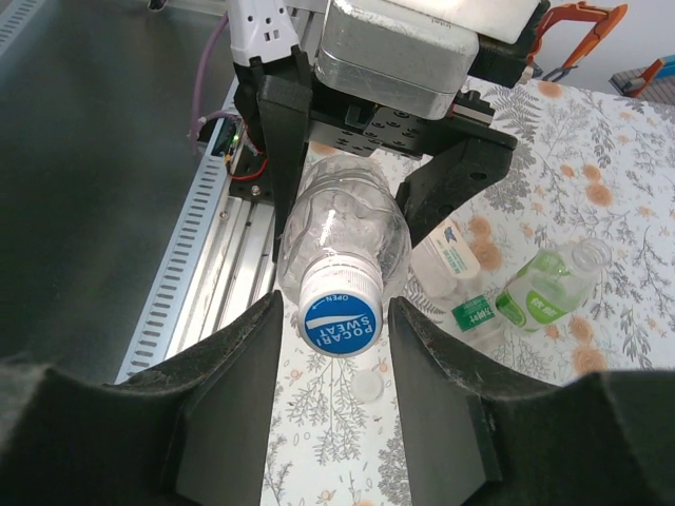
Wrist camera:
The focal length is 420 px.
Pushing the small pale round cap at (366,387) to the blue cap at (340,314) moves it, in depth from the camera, closer
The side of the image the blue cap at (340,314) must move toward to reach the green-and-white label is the right.
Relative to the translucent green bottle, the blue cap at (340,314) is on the left in the image.
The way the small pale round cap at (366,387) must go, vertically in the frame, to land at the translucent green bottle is up.
